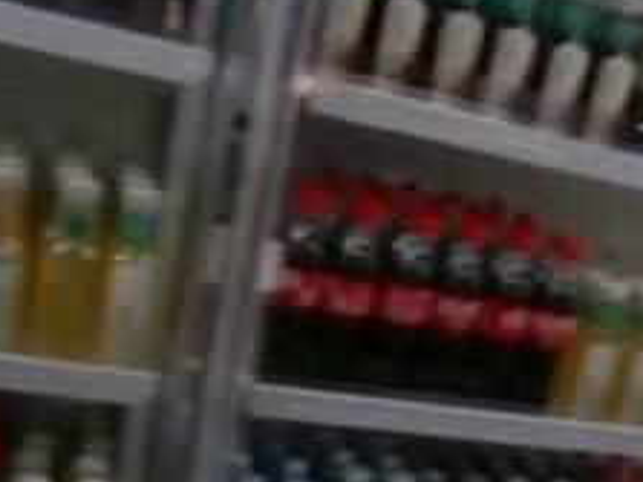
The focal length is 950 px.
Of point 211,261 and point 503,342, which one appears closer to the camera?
point 211,261

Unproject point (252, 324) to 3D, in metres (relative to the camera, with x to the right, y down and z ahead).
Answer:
(-0.070, 0.088, 0.984)

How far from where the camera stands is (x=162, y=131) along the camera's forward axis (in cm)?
138.9

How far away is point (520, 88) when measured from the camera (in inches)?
47.79

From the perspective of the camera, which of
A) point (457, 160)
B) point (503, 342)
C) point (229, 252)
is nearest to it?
point (229, 252)

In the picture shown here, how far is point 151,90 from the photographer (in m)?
1.364

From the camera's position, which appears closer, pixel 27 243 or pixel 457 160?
pixel 27 243

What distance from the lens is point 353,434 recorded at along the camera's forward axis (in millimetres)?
1411

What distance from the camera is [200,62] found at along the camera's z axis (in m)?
1.044

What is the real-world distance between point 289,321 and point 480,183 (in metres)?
0.522

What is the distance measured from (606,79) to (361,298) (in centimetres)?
42.6

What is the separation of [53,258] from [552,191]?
868 mm

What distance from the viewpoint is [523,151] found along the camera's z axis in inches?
47.01

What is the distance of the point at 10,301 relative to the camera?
103.9 cm

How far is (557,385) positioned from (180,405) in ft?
1.771

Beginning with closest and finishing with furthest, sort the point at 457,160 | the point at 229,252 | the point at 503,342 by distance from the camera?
the point at 229,252, the point at 503,342, the point at 457,160

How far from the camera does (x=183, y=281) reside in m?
1.053

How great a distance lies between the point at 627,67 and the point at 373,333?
472mm

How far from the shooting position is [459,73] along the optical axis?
117.5 centimetres

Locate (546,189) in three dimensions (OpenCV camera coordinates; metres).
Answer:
(0.376, -0.083, 1.580)

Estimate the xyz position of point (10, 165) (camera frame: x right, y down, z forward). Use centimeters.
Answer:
(-33.7, -7.9, 105.4)

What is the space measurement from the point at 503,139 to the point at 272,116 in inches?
13.91
